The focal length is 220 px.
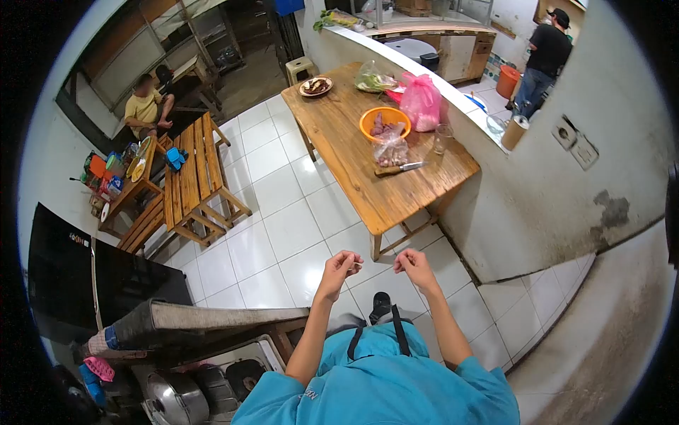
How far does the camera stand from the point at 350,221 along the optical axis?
152.4 centimetres

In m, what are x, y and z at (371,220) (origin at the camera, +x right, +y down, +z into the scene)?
(0.073, 0.020, 0.790)

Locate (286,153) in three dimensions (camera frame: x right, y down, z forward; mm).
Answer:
(-585, -557, 1844)

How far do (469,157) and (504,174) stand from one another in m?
0.181

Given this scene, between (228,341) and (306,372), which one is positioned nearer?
(306,372)

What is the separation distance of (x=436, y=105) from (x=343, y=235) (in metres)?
1.016

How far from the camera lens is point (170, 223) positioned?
1.111 meters

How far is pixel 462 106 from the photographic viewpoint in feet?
2.506

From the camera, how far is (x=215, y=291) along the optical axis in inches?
54.03

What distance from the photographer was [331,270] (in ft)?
1.592

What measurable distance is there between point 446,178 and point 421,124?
11.07 inches

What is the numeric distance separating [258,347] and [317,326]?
1.460 feet

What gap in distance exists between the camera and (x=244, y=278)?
4.691ft

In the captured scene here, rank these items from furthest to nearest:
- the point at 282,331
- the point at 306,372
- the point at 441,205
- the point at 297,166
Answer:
the point at 297,166
the point at 441,205
the point at 282,331
the point at 306,372

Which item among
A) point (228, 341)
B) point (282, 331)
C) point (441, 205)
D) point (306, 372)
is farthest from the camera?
point (441, 205)

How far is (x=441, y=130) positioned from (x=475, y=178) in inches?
12.47

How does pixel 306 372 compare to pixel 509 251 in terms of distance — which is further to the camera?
pixel 509 251

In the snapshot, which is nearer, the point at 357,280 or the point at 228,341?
the point at 228,341

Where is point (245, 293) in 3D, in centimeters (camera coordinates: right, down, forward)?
(-77.3, 57.8, 138.7)

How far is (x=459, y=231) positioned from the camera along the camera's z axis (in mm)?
1281

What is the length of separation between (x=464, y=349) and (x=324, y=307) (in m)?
0.331

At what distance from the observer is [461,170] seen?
2.678 feet

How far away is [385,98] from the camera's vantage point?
3.361 feet
